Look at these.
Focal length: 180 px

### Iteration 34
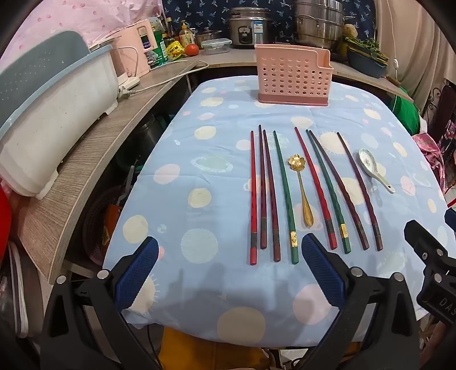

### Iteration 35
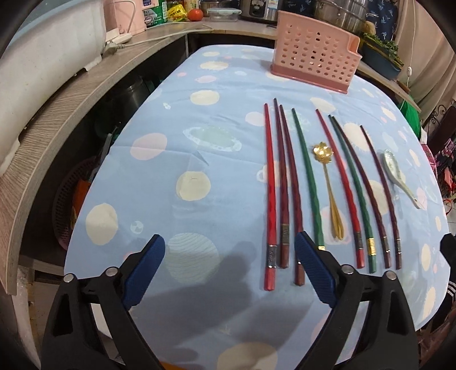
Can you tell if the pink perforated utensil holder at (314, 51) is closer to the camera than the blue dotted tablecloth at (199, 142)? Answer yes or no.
No.
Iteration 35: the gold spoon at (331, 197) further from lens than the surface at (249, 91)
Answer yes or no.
No.
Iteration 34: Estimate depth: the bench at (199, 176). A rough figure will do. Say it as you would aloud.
Two hundred seventy-three millimetres.
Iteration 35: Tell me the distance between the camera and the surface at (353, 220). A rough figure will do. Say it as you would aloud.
One hundred fifty-two millimetres.
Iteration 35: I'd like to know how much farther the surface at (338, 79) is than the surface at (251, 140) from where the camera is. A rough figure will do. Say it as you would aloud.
Sixty-eight millimetres.
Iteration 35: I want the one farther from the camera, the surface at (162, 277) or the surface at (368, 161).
The surface at (368, 161).
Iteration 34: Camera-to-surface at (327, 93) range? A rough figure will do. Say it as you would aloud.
Three hundred forty-three millimetres.
